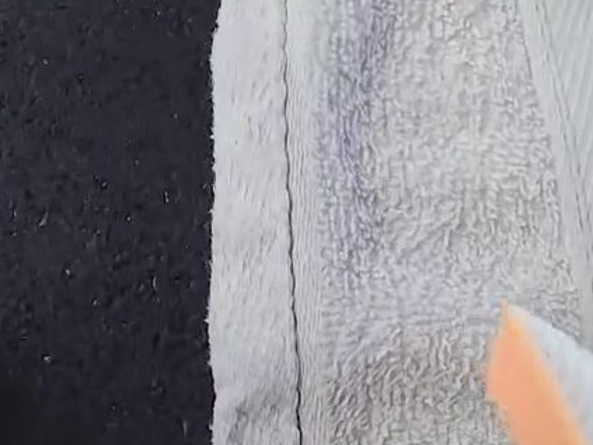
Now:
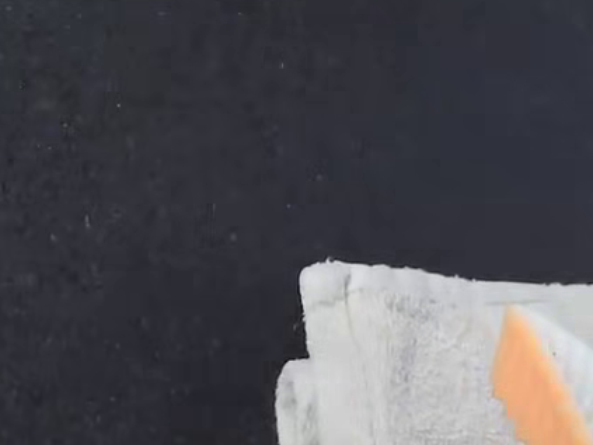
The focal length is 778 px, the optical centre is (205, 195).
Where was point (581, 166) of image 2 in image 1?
out of view
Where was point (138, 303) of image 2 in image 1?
out of view
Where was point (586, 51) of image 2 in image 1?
out of view
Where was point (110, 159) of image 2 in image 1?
out of view
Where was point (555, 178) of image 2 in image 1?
out of view
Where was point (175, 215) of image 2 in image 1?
out of view
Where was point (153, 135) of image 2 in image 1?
out of view
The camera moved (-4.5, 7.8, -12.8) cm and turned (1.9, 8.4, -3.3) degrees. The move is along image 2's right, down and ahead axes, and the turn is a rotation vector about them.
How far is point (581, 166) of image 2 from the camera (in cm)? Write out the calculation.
In image 1: out of view, so can't triangulate
Estimated depth ≈ 25.2 cm
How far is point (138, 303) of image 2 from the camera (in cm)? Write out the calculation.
In image 1: out of view, so can't triangulate
Estimated depth ≈ 20.8 cm
